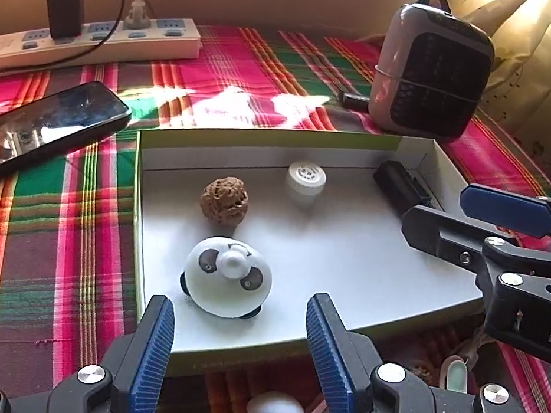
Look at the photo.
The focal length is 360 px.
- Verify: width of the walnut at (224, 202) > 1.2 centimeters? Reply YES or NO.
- YES
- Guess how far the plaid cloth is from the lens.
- Around 17.3 centimeters
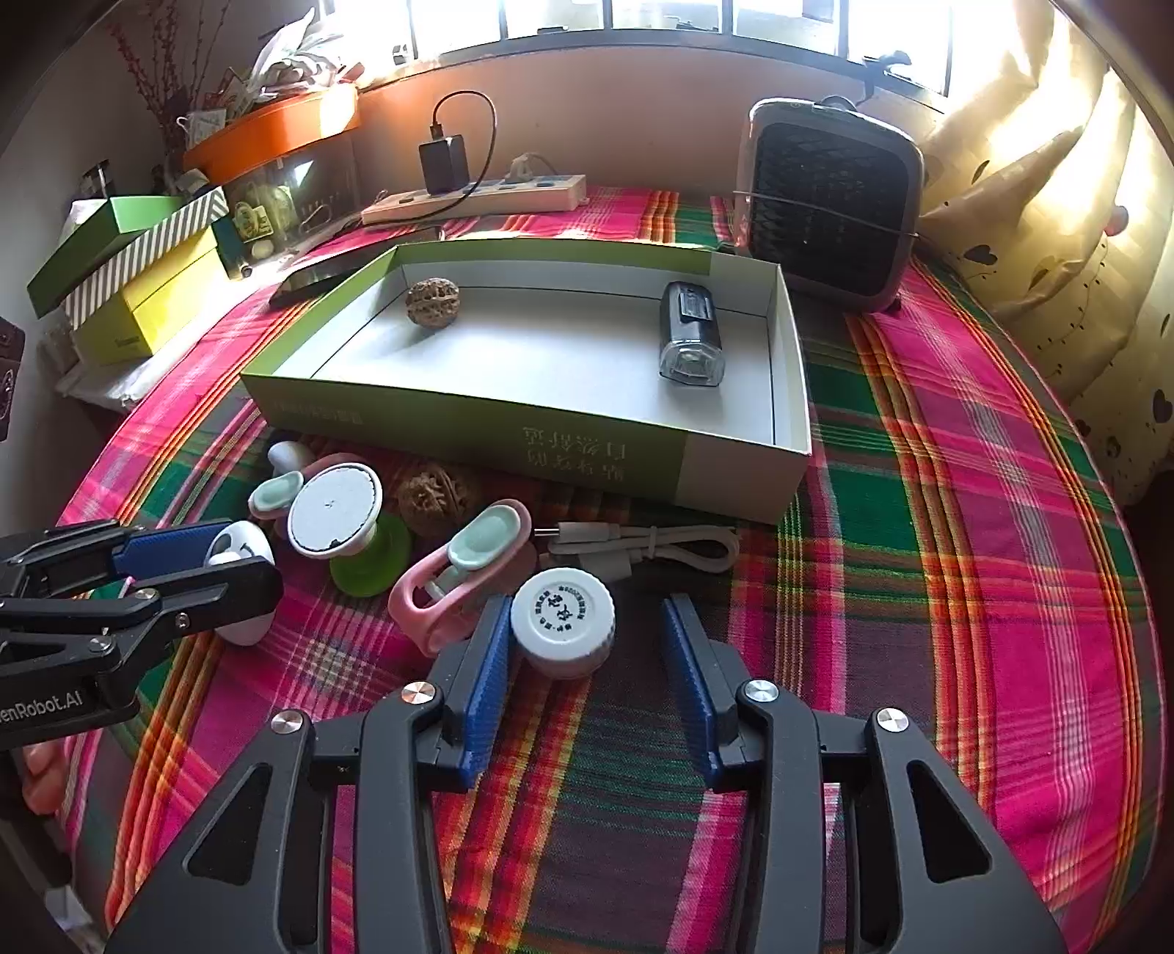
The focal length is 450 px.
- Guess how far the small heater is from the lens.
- Around 18.7 centimeters
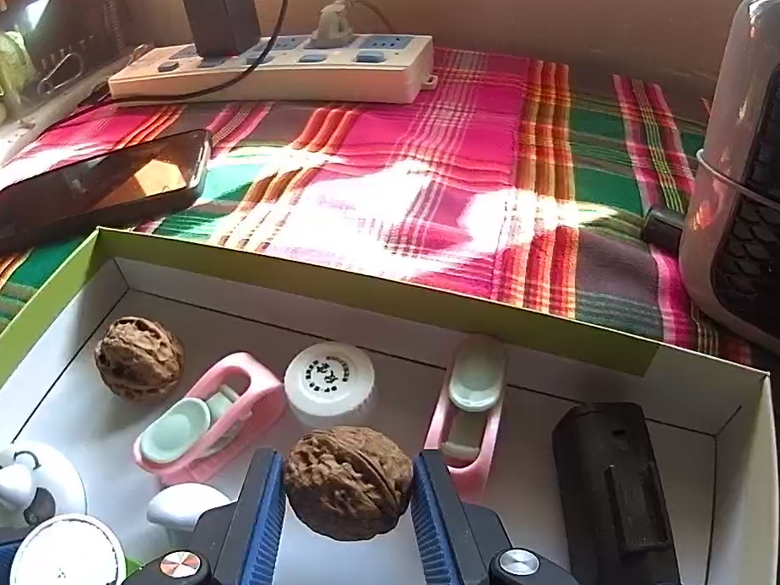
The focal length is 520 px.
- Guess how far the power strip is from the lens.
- Around 29.2 centimeters
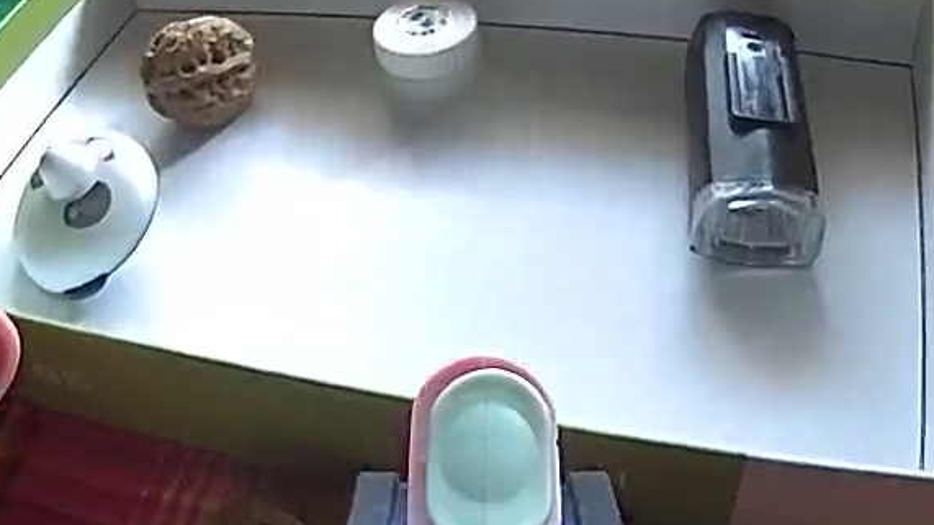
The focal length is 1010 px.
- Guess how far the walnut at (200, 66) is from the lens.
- Around 24.5 centimeters
